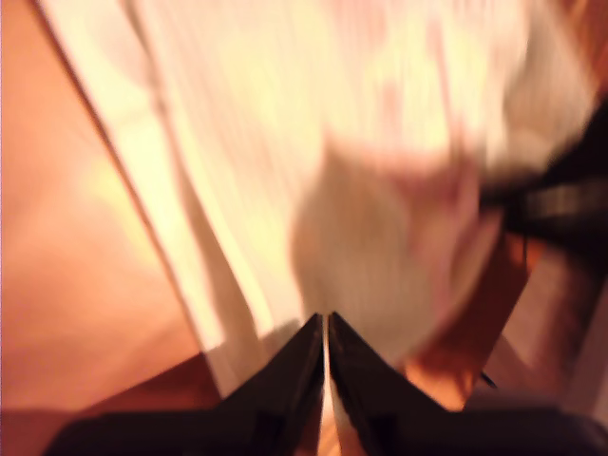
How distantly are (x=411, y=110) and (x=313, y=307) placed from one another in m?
0.111

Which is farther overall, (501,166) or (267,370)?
(501,166)

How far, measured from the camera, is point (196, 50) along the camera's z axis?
154mm

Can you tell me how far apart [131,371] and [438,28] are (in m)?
0.218

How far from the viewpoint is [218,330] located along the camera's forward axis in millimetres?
151

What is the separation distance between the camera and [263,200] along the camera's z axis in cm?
16.4

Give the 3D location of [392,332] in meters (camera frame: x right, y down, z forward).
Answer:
(0.035, 0.044, 0.196)

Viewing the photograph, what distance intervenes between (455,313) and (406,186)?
73 mm

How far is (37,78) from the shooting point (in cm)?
12.8

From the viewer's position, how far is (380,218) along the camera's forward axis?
195 millimetres

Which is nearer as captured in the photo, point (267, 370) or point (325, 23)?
point (267, 370)

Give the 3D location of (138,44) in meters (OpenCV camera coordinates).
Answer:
(-0.059, -0.064, 0.144)

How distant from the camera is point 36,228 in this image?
12.7 centimetres

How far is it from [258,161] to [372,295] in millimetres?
77

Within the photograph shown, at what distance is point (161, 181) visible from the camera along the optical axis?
0.145 meters

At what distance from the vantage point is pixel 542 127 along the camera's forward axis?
27.7cm

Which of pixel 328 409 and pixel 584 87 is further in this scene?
pixel 584 87

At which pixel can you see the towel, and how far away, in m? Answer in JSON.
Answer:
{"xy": [313, 142], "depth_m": 0.179}
